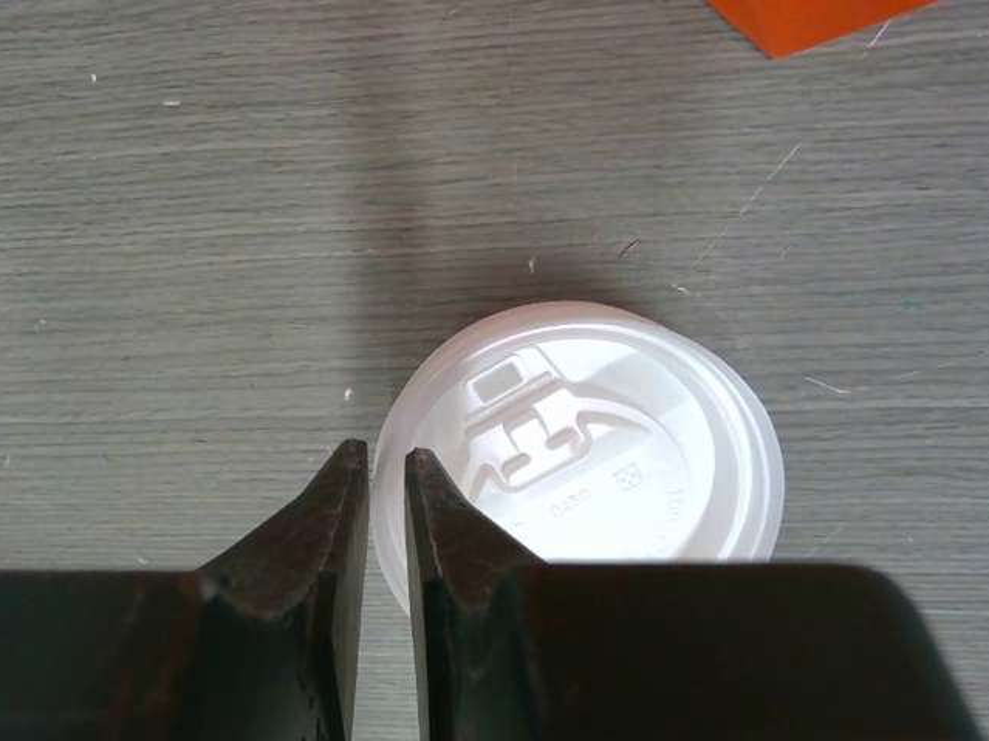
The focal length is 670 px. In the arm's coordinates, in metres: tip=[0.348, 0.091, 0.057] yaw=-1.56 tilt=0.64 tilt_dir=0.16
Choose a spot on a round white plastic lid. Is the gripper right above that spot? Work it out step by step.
Round white plastic lid: at (595, 429)
Going straight down, the gripper lands at: (390, 443)
Offset right in the image: about 0.046 m
Offset up in the image: about 0.006 m
Image right, in the arm's axes = (cos(yaw), sin(yaw)) = (cos(-1.56), sin(-1.56)) = (0.011, -1.000)
Image up, in the arm's axes = (-sin(yaw), cos(yaw)) = (1.000, 0.011)
Move = offset right * image right + offset up * image up = 0.046 * (0.011, -1.000) + 0.006 * (1.000, 0.011) = (0.007, -0.046) m
New position = tip + move = (0.348, 0.091) + (0.007, -0.046) = (0.355, 0.045) m
Length of the move = sqrt(0.007^2 + (-0.046)^2) = 0.047 m
Lined up (within 0.02 m)? 0.047 >= 0.02, so no
